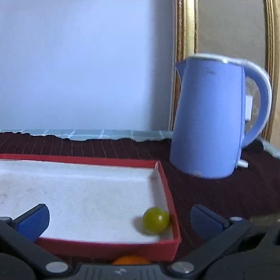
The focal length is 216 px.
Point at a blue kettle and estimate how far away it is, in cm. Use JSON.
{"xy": [210, 121], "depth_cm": 36.7}
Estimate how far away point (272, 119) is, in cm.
66.9
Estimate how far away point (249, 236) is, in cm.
7.1
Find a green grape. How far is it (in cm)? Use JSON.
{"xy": [154, 219], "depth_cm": 23.5}
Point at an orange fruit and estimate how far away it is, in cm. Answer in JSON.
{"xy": [131, 259], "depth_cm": 18.1}
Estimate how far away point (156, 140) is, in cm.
55.9
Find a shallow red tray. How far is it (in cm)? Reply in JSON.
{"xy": [164, 192], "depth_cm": 29.8}
